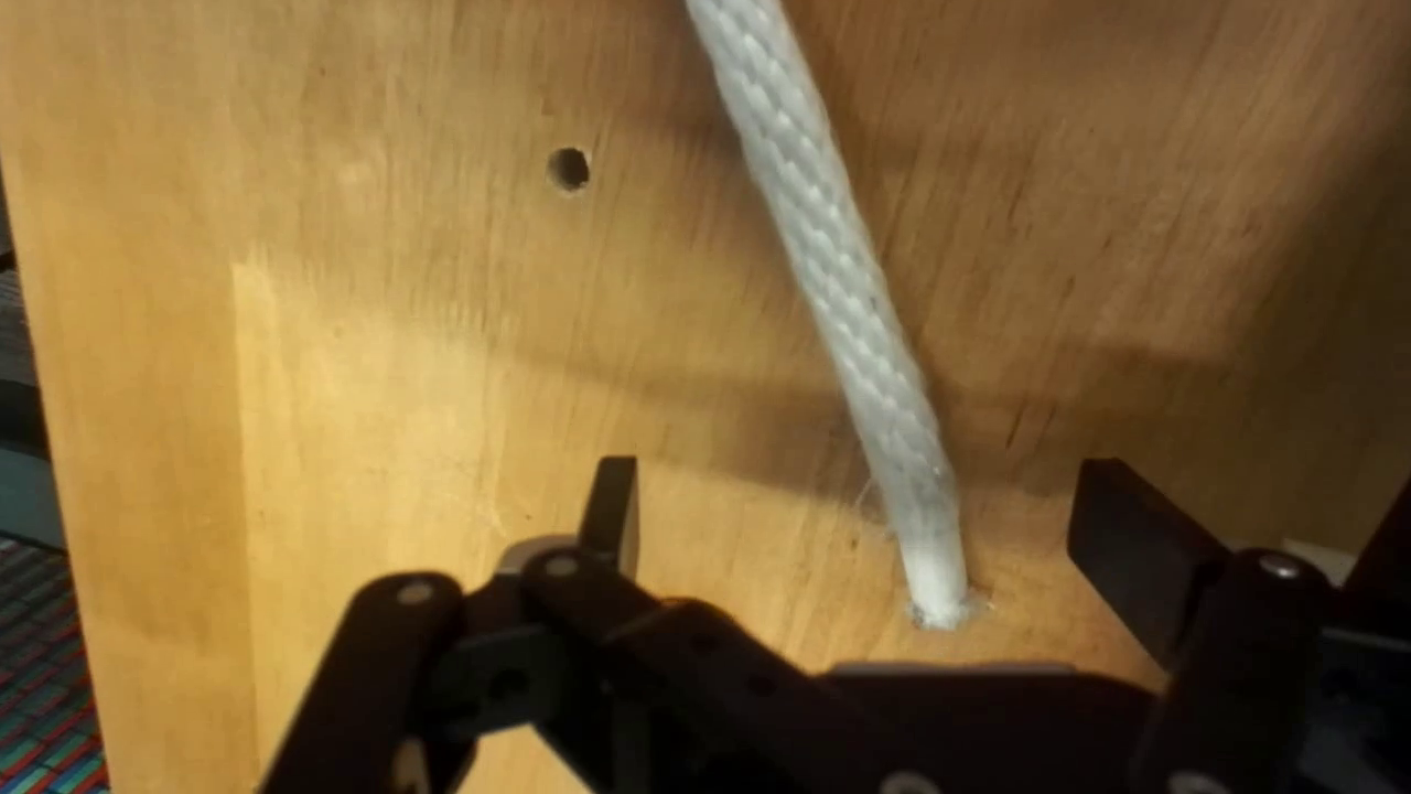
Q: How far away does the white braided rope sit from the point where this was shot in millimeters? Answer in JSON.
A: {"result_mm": 151}
